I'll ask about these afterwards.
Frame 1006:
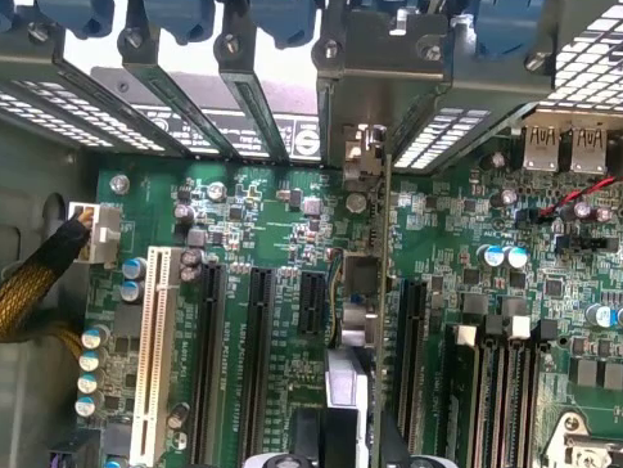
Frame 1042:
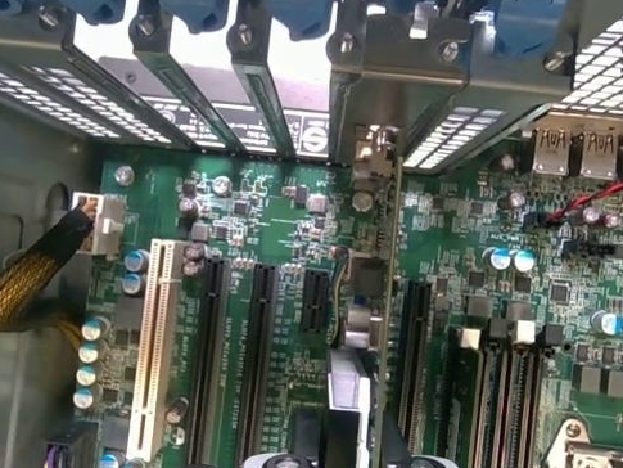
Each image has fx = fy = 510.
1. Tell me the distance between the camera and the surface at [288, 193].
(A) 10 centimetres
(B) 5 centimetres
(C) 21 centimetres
(C)
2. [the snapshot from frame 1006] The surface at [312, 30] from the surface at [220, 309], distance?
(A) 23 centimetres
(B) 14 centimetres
(B)
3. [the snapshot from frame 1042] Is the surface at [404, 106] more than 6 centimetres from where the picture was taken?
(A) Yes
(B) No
(A)
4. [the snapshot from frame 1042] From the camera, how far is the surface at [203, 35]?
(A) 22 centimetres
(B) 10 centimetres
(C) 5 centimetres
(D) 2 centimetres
(B)
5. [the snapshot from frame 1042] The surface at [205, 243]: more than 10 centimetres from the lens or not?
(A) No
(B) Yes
(B)
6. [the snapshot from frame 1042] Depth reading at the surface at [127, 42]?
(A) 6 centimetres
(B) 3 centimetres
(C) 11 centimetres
(C)
